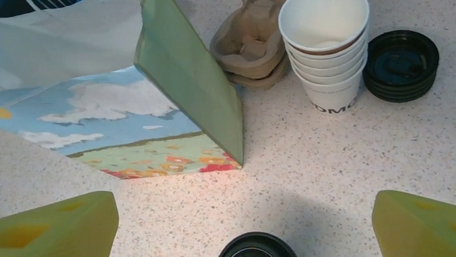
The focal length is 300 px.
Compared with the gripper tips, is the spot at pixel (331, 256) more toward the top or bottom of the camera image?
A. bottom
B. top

A.

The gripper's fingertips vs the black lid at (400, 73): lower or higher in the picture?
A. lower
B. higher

A.

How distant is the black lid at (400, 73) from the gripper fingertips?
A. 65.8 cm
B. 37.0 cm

B.

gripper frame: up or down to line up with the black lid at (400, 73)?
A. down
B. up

A.

